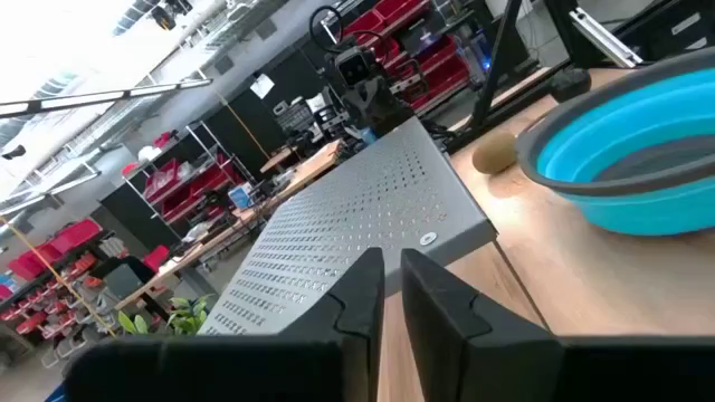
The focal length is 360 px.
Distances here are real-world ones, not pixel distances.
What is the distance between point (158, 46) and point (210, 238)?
2.763 m

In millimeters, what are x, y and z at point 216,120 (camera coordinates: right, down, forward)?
(-1918, -1122, 4786)

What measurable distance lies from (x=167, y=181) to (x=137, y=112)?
95.9 cm

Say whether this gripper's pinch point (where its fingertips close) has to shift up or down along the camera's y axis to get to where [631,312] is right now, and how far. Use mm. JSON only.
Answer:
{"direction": "down", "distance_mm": 57}

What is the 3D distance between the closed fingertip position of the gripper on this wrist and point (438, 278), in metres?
0.028

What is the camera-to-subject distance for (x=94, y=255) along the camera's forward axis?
2587 millimetres

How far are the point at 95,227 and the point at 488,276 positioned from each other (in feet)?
10.594

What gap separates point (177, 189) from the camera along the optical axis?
493.0 cm

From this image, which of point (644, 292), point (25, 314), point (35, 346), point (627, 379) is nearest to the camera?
point (627, 379)

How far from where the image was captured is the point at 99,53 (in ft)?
11.631

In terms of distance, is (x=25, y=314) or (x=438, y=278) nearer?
(x=438, y=278)

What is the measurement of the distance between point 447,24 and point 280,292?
13.667 ft

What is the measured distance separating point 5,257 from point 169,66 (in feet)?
8.774

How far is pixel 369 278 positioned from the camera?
0.269 feet

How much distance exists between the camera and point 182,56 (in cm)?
446.3

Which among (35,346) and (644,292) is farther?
(35,346)

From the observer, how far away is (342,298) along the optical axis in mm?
73

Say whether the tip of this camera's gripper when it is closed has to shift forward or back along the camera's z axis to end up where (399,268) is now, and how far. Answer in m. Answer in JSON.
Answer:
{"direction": "forward", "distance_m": 0.072}

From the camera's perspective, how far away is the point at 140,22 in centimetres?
366.1

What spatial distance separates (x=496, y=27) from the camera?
3689mm

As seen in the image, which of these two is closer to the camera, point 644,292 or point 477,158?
point 644,292

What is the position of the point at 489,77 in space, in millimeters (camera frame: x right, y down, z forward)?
(245, -240, 682)

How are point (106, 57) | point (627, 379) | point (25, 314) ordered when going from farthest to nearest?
point (106, 57) → point (25, 314) → point (627, 379)

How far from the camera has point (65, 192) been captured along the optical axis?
4606 mm

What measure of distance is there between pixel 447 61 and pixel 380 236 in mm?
4416

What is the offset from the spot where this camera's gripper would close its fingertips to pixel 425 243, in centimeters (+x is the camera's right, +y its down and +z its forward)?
(2.3, 0.1, 7.6)

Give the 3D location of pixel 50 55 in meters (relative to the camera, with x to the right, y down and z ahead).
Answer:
(-2.761, -1.330, 3.190)
